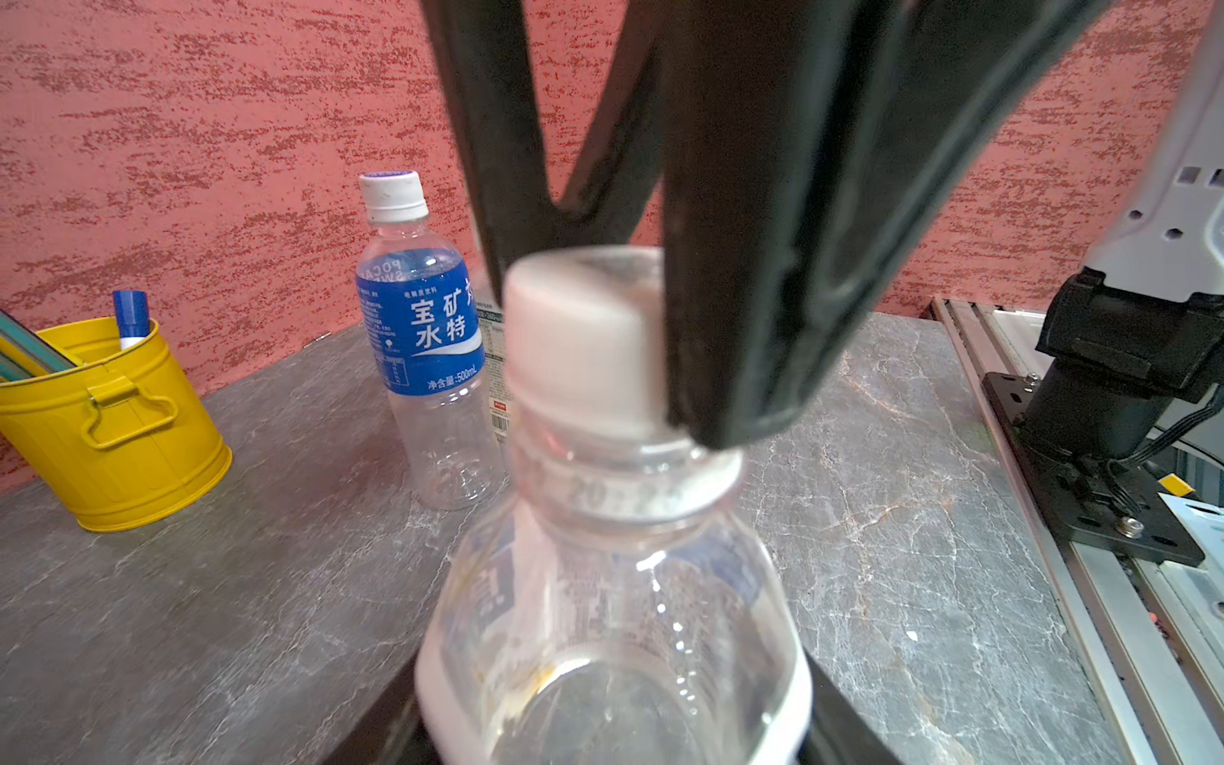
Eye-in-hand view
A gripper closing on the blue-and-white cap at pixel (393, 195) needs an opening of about 3.0 cm.
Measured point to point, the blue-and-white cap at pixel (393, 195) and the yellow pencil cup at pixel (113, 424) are 24.4 cm apart.
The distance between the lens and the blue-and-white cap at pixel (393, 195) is 22.6 cm.
